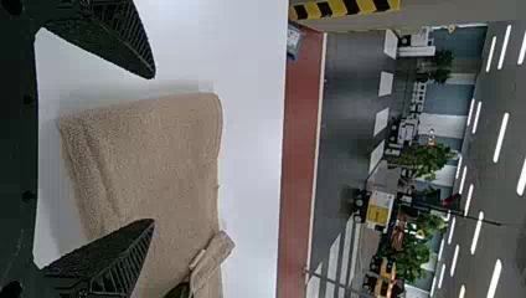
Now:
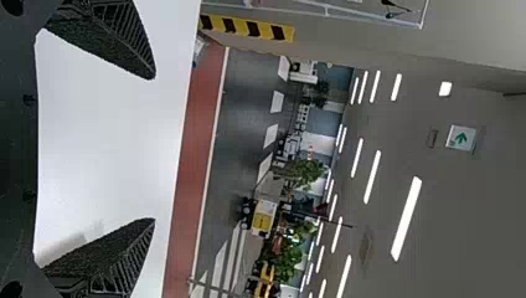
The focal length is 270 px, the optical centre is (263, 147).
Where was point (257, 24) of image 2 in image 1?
[355, 0]
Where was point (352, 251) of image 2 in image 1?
[503, 255]
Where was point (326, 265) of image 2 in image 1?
[464, 268]
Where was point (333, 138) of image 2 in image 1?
[462, 117]
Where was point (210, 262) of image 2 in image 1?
[324, 254]
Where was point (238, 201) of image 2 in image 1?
[350, 193]
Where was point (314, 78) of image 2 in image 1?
[431, 49]
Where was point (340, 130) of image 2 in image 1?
[472, 107]
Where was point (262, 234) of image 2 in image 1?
[379, 227]
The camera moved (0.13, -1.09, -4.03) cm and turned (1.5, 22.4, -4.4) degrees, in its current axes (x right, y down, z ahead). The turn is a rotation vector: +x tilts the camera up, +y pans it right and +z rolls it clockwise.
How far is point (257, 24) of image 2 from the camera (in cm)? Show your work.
Same point in image 1: (355, 0)
Lens distortion: small
With the camera's turn undone = (355, 0) rotated by (-1.5, -22.4, 4.4) degrees = (256, 20)
Shift in y = 20 - 24 = -4 px, too small to triangulate
Depth by eye ≈ 195.6 cm
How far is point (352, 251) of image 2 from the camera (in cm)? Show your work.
Same point in image 1: (503, 255)
Lens distortion: small
With the camera's turn undone = (503, 255) rotated by (-1.5, -22.4, 4.4) degrees = (352, 251)
Shift in x = 352 - 352 = 0 px, too small to triangulate
Depth by eye ≈ 637.5 cm
